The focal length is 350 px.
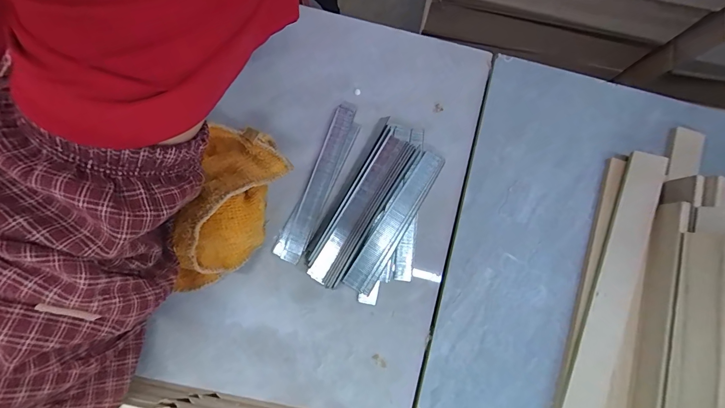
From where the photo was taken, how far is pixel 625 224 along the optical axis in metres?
0.252

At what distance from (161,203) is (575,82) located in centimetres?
29.5

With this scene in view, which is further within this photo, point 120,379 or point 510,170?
point 510,170

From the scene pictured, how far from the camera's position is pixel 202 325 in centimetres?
25.3

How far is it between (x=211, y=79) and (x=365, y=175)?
0.397 feet

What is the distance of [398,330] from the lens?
25.1cm

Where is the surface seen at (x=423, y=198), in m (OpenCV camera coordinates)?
(0.045, -0.004, 0.261)

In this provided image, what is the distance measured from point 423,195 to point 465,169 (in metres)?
0.039

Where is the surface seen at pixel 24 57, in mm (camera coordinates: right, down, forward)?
(-127, -55, 131)

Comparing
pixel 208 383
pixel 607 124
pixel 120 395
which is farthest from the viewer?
pixel 607 124

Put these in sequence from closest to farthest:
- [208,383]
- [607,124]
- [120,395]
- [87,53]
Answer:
1. [87,53]
2. [120,395]
3. [208,383]
4. [607,124]

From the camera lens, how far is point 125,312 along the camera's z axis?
0.574 ft

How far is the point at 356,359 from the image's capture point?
0.807ft

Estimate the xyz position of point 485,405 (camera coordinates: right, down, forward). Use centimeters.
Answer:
(8.3, 13.7, 23.7)

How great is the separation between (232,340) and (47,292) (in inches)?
4.78

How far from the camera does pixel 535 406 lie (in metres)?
0.239

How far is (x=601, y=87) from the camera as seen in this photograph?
0.272 meters

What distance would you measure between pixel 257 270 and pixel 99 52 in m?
0.166

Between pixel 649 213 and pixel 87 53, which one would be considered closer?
pixel 87 53

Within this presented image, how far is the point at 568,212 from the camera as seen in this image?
0.262 metres

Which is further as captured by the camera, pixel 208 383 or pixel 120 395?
pixel 208 383

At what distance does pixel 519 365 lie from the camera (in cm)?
24.2

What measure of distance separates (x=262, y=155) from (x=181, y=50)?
116mm
